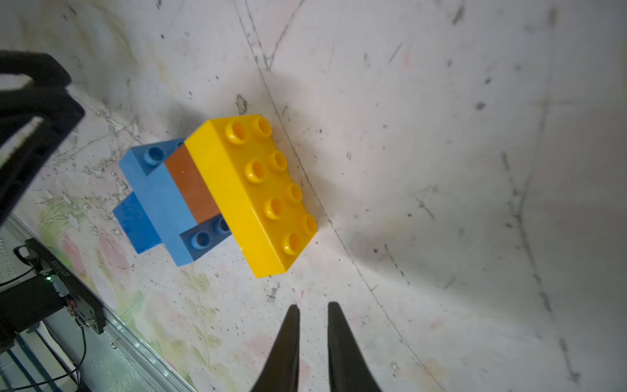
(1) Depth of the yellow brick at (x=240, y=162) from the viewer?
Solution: 0.09 m
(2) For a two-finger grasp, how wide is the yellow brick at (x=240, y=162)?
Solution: 0.03 m
